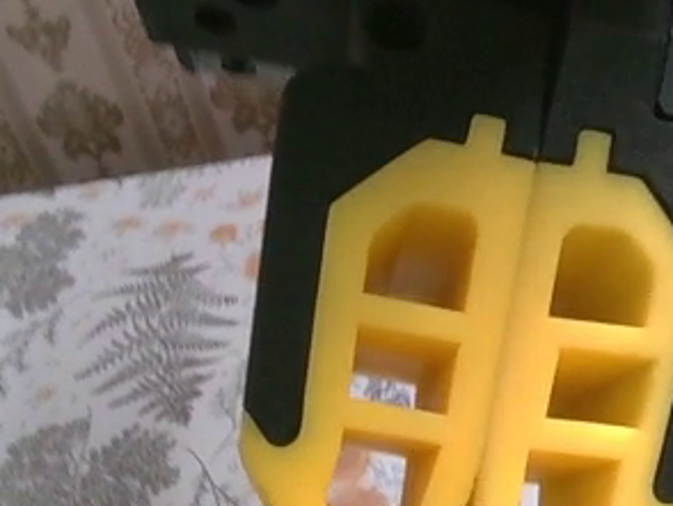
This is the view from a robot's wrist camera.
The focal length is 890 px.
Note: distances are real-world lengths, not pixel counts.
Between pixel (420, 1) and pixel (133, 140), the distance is 27.3 in.
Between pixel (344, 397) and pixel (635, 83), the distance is 1.8 in.
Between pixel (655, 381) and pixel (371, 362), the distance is 1.3 in.
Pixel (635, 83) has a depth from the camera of 3.6 in.
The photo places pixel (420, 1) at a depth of 3.7 in.
